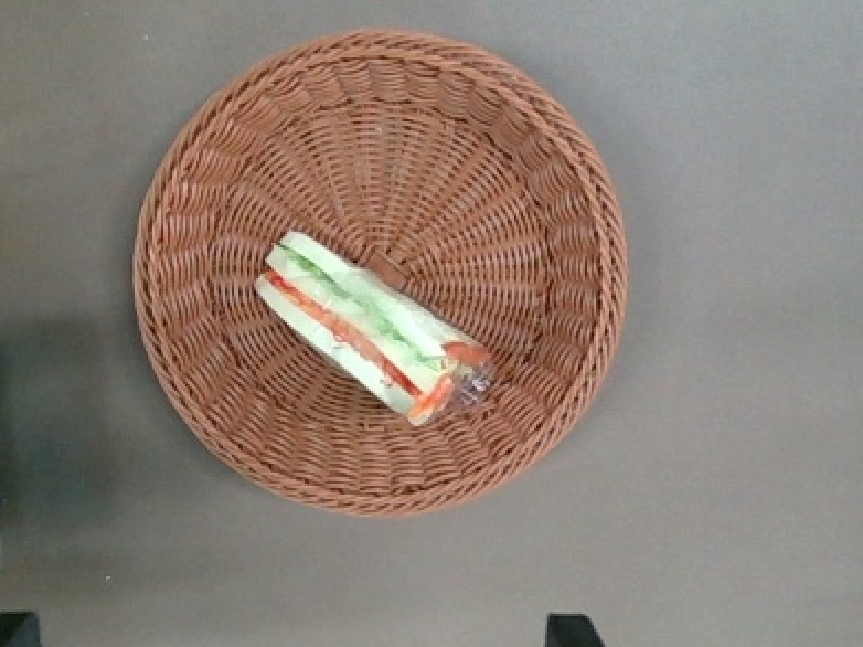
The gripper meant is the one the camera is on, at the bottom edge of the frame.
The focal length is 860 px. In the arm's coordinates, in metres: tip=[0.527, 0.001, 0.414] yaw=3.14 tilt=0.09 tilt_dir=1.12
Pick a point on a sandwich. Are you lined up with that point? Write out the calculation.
Sandwich: pixel (374, 325)
Where the gripper would land: (361, 303)
Gap right in the picture ≈ 0.007 m
Gap up in the picture ≈ -0.010 m
Picture right, in the arm's axes = (cos(yaw), sin(yaw)) = (cos(3.14), sin(3.14)) = (-1.000, 0.002)
Picture up, in the arm's axes = (-sin(yaw), cos(yaw)) = (-0.002, -1.000)
Move = gap right * picture right + gap up * picture up = 0.007 * (-1.000, 0.002) + (-0.010) * (-0.002, -1.000) = (-0.007, 0.010) m
Goal = tip + move = (0.527, 0.001) + (-0.007, 0.010) = (0.520, 0.011) m
Length of the move = sqrt((-0.007)^2 + 0.010^2) = 0.012 m
Lined up (within 0.02 m)? 0.012 < 0.02, so yes
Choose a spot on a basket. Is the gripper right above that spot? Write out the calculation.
Basket: pixel (378, 98)
Where the gripper would land: (361, 303)
Gap right in the picture ≈ 0.010 m
Gap up in the picture ≈ 0.114 m
Picture right, in the arm's axes = (cos(yaw), sin(yaw)) = (cos(3.14), sin(3.14)) = (-1.000, 0.002)
Picture up, in the arm's axes = (-sin(yaw), cos(yaw)) = (-0.002, -1.000)
Move = gap right * picture right + gap up * picture up = 0.010 * (-1.000, 0.002) + 0.114 * (-0.002, -1.000) = (-0.010, -0.114) m
Goal = tip + move = (0.527, 0.001) + (-0.010, -0.114) = (0.517, -0.113) m
Length of the move = sqrt((-0.010)^2 + (-0.114)^2) = 0.114 m
Lined up (within 0.02 m)? 0.114 >= 0.02, so no
